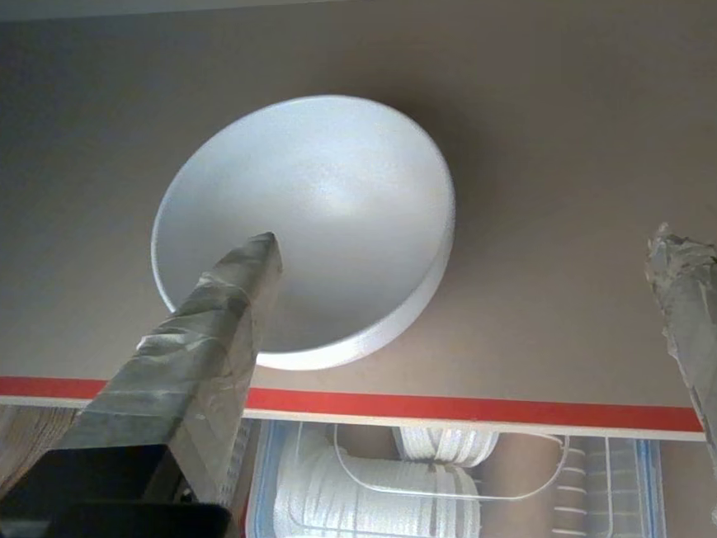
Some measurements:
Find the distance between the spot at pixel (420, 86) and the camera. 12.2 in
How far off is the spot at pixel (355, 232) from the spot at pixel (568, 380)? 4.5 in
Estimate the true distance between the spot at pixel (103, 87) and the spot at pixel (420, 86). 8.1 in
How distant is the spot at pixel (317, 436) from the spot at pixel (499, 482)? 6.0 in
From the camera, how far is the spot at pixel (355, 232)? 9.8 in
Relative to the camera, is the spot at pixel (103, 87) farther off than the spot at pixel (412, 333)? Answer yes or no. yes
